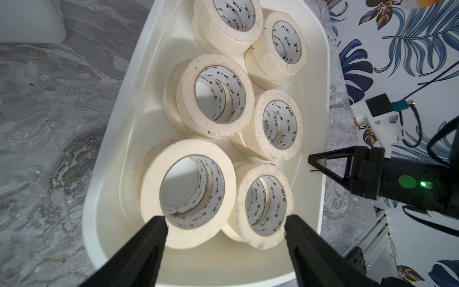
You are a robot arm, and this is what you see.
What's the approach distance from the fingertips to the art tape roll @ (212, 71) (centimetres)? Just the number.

16.0

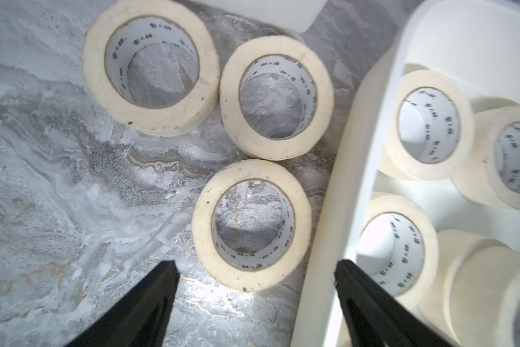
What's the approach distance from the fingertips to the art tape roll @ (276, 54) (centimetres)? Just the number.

15.5

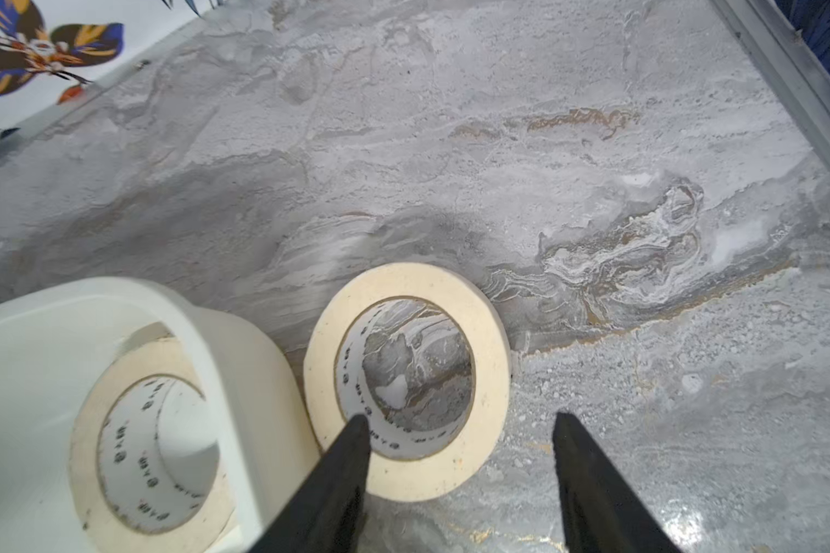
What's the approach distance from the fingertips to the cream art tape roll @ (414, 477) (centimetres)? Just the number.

5.4

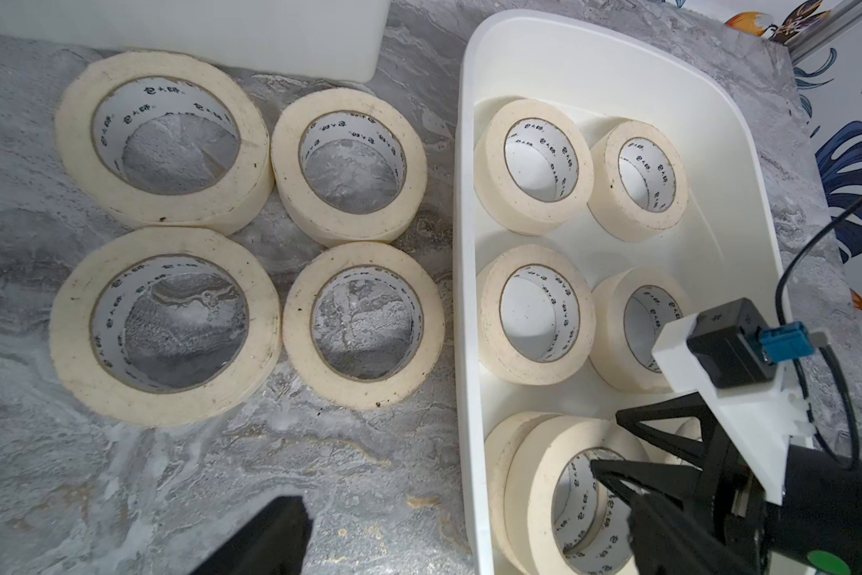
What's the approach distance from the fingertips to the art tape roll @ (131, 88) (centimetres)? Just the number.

21.5

